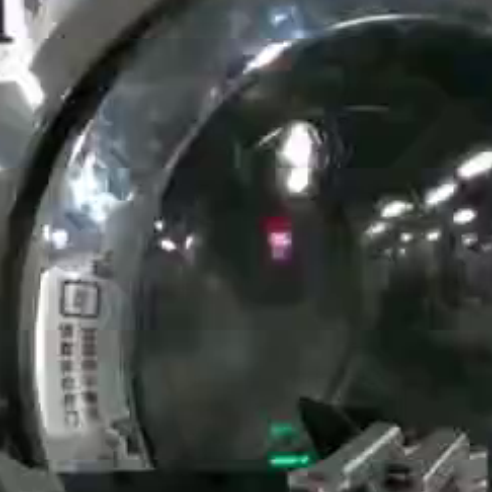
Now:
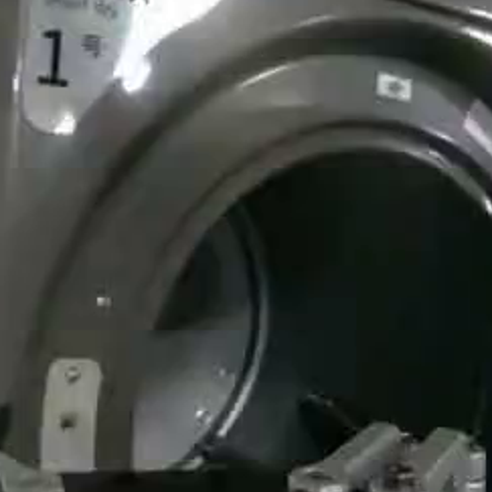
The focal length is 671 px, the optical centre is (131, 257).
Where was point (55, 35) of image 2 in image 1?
out of view
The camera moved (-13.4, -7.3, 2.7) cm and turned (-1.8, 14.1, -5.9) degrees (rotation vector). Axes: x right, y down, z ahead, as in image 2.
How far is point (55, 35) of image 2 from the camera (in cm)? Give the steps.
In image 1: out of view, so can't triangulate
Depth by eye ≈ 38.8 cm
